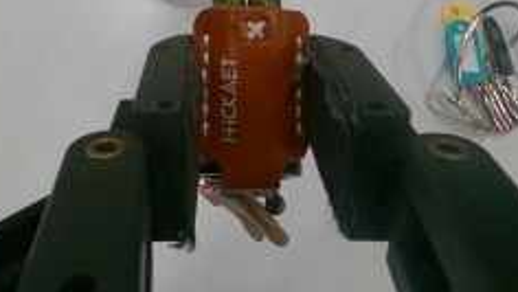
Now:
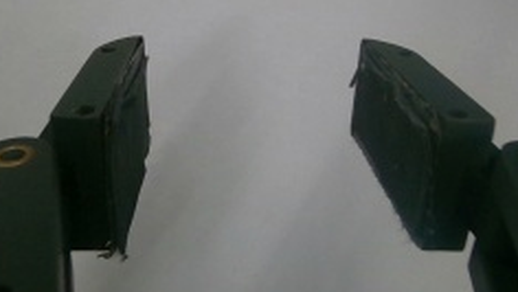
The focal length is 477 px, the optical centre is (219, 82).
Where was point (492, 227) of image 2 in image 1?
on the gripper
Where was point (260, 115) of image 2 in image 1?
[354, 275]
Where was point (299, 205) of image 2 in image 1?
out of view
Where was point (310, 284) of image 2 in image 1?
out of view
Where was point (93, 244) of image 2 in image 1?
on the gripper
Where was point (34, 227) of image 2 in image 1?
on the gripper
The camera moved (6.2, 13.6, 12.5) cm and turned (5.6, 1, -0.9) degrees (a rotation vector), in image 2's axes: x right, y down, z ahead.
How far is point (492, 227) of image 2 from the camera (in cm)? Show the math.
Same point in image 1: it moves with the camera, so can't triangulate
Depth by eye ≈ 7.2 cm
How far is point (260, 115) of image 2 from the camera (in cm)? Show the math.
Same point in image 1: (354, 275)
Lens distortion: small
Corrected for the turn = (354, 275) rotated by (-5.6, -1, 0.9) degrees = (348, 333)
Shift in y = 333 - 115 = 218 px
Pixels from centre = 333 - 82 = 251 px
Depth = (focal length · move down - pixels from centre · move ahead) / shift = (477 · 13.6 - 251 · 12.5) / 218 = (6487.2 - 3137.5) / 218 = 3349.7 / 218 = 15.4 cm
